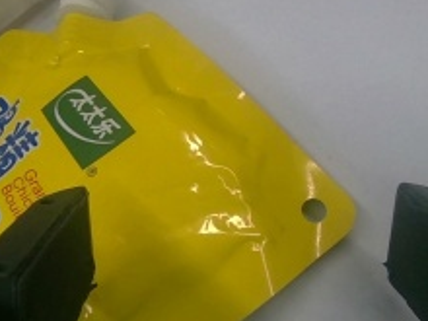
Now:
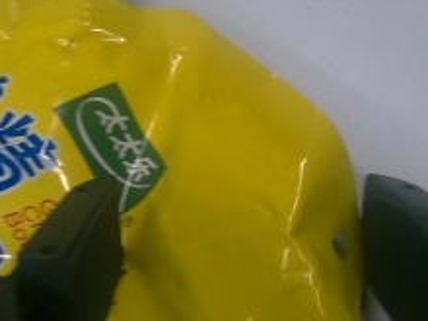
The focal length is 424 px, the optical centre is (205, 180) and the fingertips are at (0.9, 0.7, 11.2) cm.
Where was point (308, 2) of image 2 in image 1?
[269, 1]
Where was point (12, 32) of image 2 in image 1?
[28, 63]
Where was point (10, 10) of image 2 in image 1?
[26, 47]
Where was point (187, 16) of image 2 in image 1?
[150, 20]
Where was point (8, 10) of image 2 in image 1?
[25, 48]
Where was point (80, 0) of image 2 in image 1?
[68, 26]
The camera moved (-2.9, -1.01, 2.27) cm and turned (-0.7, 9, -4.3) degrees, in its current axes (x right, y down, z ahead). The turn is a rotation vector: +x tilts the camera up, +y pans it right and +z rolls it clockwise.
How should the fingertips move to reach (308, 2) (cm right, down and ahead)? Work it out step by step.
Same point in image 1: (269, 1)
Lens distortion: small
With the camera's turn undone = (269, 1) rotated by (0.7, -9, 4.3) degrees = (215, 0)
Disparity in x = 215 - 308 = -93 px
Pixels from centre = 215 - 205 = 10 px
Depth = (focal length * move right - pixels from centre * move ahead) / disparity = (424 * (-2.9) - 10 * 2.27) / (-93) = (-1229.6 - 22.7) / (-93) = -1252.3 / (-93) = 13.5 cm
Right of the camera = (x - centre x) * depth / focal length = (308 - 205) * 13.5 / 424 = 3.3 cm
Down from the camera = (y - centre y) * depth / focal length = (2 - 180) * 13.5 / 424 = -5.7 cm
From the fingertips = (right, down, depth) - fingertips = (3.3, -5.7, 13.5) - (0.9, 0.7, 11.2) = (2.4, -6.4, 2.3) cm
Is that point where the fingertips would close? no
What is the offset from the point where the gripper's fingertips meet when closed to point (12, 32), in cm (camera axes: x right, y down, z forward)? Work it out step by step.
Same point in image 1: (28, 63)
Lens distortion: small
With the camera's turn undone = (28, 63) rotated by (0.7, -9, 4.3) degrees = (-47, 31)
Disparity in x = -47 - 12 = -59 px
Pixels from centre = -47 - 205 = -252 px
Depth = (focal length * move right - pixels from centre * move ahead) / disparity = (424 * (-2.9) - (-252) * 2.27) / (-59) = (-1229.6 - (-572.04)) / (-59) = -657.56 / (-59) = 11.1 cm
Right of the camera = (x - centre x) * depth / focal length = (12 - 205) * 11.1 / 424 = -5.1 cm
Down from the camera = (y - centre y) * depth / focal length = (32 - 180) * 11.1 / 424 = -3.9 cm
From the fingertips = (right, down, depth) - fingertips = (-5.1, -3.9, 11.1) - (0.9, 0.7, 11.2) = (-6.0, -4.6, -0.1) cm
Is that point where the fingertips would close? no
